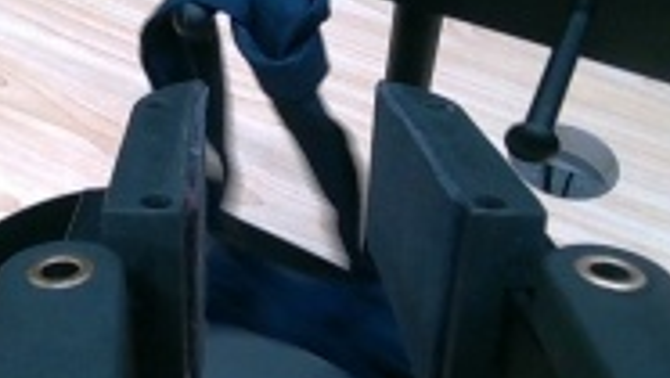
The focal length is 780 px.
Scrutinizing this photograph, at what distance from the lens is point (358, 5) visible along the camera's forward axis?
1.513 feet

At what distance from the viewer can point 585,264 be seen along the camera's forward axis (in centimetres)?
7.8

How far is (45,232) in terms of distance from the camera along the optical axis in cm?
32.0

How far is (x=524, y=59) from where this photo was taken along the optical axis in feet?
1.422

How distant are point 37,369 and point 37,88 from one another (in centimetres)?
37.4

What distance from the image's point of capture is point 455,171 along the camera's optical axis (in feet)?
0.290

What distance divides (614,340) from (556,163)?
13.09 inches

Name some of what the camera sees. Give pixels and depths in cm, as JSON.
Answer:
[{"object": "dark blue strap", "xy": [275, 23], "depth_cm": 15.6}]

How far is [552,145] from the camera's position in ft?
0.450

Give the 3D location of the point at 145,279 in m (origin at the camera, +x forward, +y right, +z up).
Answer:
(0.079, -0.019, -0.009)

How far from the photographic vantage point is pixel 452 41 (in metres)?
0.442

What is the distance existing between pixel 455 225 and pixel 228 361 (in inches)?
9.23

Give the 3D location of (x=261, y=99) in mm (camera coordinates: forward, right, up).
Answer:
(404, -39, 47)

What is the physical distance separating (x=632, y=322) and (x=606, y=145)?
0.343m

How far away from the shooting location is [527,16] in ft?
0.546
